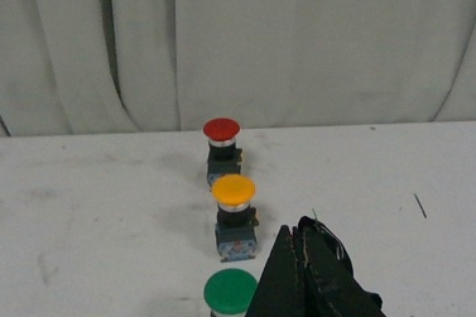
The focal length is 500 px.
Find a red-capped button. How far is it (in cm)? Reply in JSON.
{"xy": [222, 129], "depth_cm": 52.2}
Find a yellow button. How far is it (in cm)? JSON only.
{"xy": [232, 191], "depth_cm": 43.0}
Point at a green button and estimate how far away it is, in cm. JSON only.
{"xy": [230, 287], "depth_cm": 34.0}
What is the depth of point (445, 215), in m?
0.507
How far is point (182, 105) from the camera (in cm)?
62.9
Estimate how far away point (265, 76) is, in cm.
60.5
